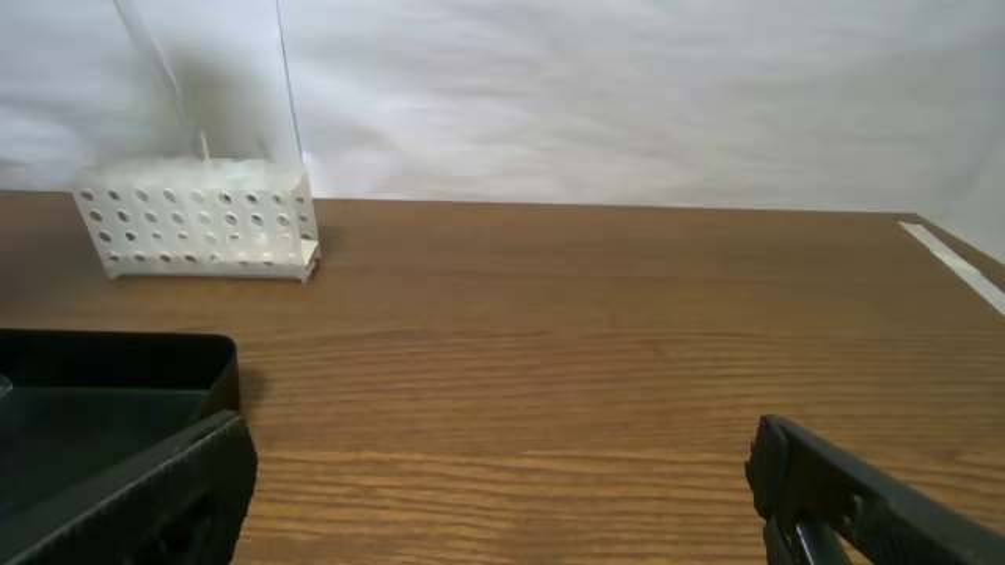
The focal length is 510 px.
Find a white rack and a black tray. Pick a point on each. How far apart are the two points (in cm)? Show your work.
White rack: at (186, 217), depth ~ 43.3 cm
Black tray: at (113, 390), depth ~ 33.3 cm
Difference across the image ~ 12.8 cm
Depth difference = 43.3 - 33.3 = 10.0 cm
Distance = sqrt(difference across the image**2 + depth difference**2) = sqrt(12.8**2 + 10.0**2) = 16.2 cm
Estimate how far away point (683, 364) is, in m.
0.388
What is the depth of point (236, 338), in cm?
39.0
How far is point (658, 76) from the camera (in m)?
0.562
